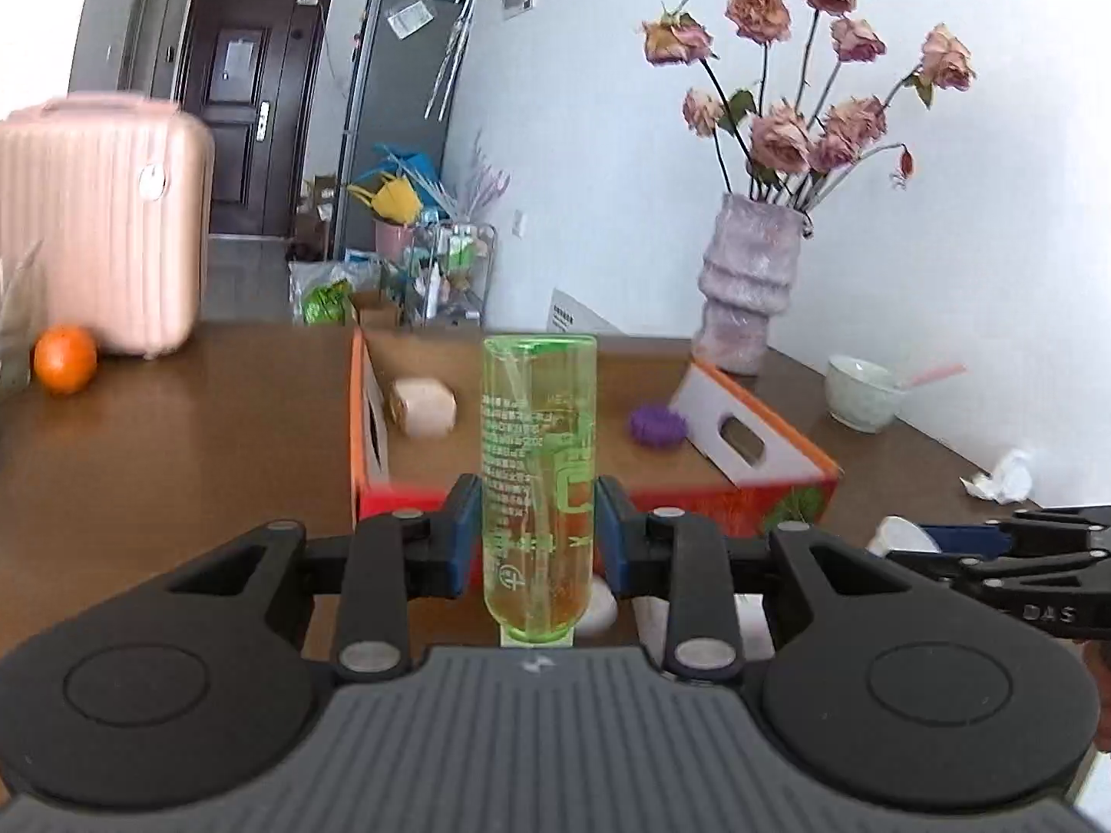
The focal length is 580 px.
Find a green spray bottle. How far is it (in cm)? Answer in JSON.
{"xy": [539, 474], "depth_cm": 13.2}
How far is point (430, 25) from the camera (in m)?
2.725
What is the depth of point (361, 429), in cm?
31.1
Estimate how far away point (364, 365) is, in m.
0.413
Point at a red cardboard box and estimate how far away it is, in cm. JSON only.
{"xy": [766, 449], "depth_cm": 44.5}
